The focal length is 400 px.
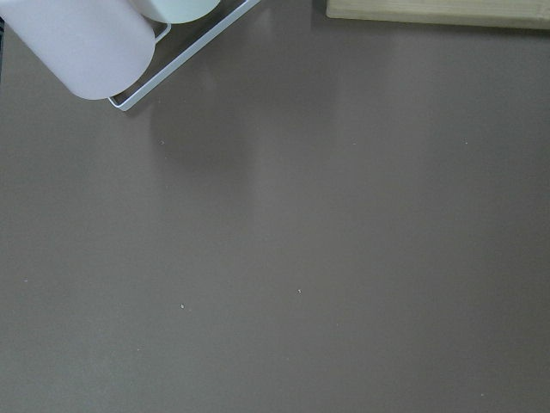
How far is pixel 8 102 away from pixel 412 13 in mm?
385

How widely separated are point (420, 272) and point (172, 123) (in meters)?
0.27

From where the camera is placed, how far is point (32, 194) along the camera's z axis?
384mm

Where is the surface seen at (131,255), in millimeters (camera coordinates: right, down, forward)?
(-137, 44, 379)

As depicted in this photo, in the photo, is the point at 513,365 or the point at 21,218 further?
the point at 21,218

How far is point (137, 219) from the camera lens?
0.38 meters

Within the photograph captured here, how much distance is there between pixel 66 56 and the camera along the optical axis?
0.812 feet

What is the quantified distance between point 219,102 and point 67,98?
147 mm

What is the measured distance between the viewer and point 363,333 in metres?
0.37

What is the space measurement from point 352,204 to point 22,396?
366 millimetres

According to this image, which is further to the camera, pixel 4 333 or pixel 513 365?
pixel 4 333

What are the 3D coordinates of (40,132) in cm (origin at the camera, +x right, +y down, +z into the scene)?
(-22.5, -7.3, 38.3)

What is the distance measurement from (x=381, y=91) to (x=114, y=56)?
0.749 feet

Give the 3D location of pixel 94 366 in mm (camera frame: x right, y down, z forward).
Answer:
(-172, 151, 381)

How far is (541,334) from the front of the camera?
0.36m

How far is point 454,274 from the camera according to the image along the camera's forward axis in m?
0.36

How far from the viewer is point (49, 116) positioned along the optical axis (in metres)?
0.38

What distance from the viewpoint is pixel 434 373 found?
364 mm

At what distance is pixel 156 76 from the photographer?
364 mm

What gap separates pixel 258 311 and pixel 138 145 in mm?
192
